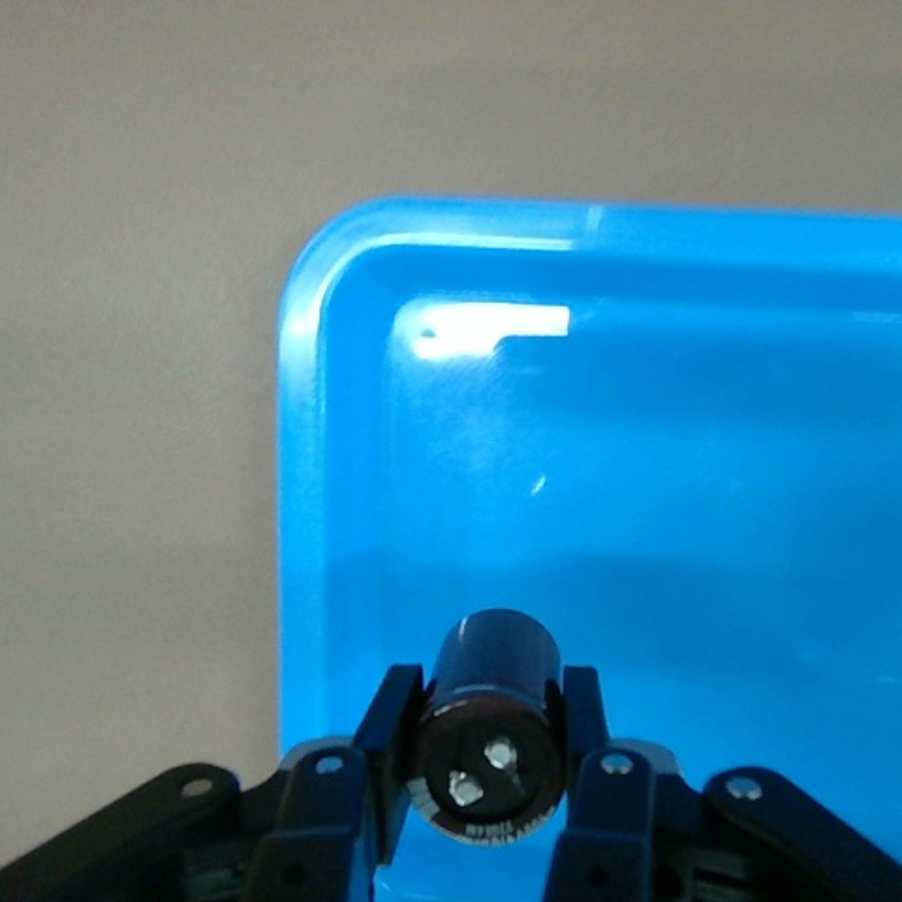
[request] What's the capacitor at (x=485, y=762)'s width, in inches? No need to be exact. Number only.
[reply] 1
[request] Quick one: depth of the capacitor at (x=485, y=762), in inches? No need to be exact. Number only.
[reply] 5
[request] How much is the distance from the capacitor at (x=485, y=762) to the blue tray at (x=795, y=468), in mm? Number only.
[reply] 142
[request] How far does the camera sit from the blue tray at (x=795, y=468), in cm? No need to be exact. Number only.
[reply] 23
